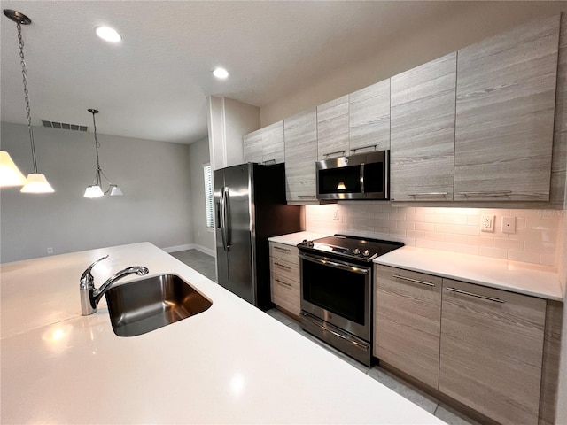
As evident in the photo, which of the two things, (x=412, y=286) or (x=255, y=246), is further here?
(x=255, y=246)

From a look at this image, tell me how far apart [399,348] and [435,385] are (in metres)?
0.27

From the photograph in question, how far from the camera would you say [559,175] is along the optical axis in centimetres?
124

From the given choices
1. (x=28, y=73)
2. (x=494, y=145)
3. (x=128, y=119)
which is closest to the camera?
(x=494, y=145)

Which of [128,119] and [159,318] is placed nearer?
[159,318]

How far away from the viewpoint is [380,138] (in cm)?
194

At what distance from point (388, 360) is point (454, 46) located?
8.26ft

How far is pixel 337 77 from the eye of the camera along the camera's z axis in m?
2.62

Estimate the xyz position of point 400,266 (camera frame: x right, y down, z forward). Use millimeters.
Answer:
(828, 378, 1621)

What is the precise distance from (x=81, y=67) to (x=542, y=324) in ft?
13.6

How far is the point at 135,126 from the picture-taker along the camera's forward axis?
4453 mm

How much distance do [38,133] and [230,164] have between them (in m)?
4.00

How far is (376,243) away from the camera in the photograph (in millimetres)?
2258

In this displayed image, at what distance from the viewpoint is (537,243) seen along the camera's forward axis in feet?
4.98

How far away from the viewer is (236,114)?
3342 mm

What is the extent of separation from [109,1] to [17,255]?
199 inches

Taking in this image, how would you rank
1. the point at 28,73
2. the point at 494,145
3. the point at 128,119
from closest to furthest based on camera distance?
the point at 494,145 → the point at 28,73 → the point at 128,119

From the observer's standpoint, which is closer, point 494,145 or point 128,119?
point 494,145

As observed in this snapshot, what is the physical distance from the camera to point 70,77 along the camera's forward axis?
2.55 m

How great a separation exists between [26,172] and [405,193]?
6200 mm

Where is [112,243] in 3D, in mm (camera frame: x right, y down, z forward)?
(-3836, 707, 5172)

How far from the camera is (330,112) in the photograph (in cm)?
228

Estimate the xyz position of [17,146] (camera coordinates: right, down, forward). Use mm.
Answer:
(-4753, -1178, 4105)
